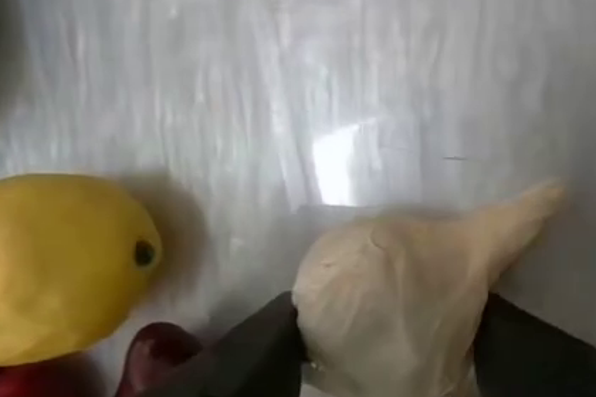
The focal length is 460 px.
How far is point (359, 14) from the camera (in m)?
0.12
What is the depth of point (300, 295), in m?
0.09
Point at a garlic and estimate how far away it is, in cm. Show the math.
Pixel: (390, 314)
Edge pixels: (420, 216), (454, 390)
Apparent size = sqrt((454 - 420)^2 + (390 - 216)^2) = 177 px
True size ≈ 3.7 cm
Distance from the camera = focal length * true size / apparent size = 460 * 3.7 / 177 = 9.6 cm
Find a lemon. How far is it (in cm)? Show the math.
Pixel: (17, 267)
Edge pixels: (24, 176), (24, 363)
Apparent size = 363 - 176 = 187 px
True size ≈ 4.5 cm
Distance from the camera = focal length * true size / apparent size = 460 * 4.5 / 187 = 11.1 cm
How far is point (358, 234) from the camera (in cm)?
9.5
